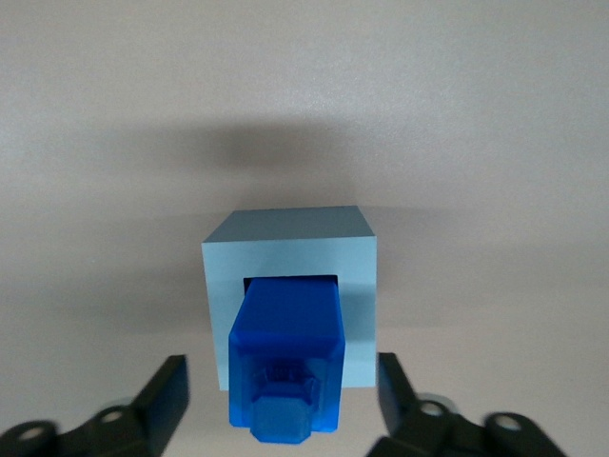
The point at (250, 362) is 0.139 metres above the tabletop.
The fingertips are 0.126 metres off the tabletop.
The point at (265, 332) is 0.131 metres above the tabletop.
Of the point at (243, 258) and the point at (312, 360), the point at (312, 360) is higher.
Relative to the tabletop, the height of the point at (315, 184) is 0.000 metres.
